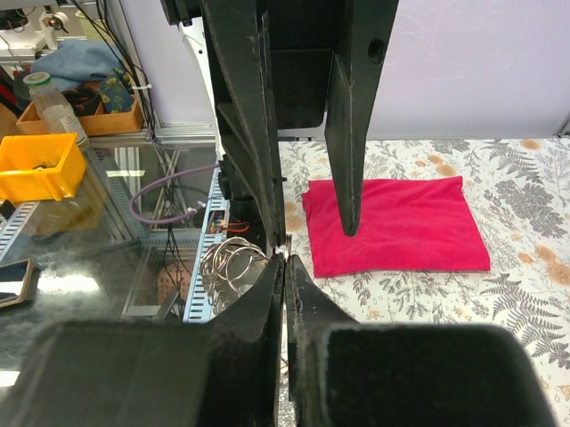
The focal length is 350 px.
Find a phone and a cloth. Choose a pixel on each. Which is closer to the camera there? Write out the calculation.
Phone: pixel (19, 276), depth ≈ 55.0 cm
Cloth: pixel (419, 226), depth ≈ 60.7 cm
Compare the depths: 55.0 < 60.7
Closer to the camera: phone
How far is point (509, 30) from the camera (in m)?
0.696
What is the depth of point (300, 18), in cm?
15.2
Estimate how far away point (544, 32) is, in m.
0.698
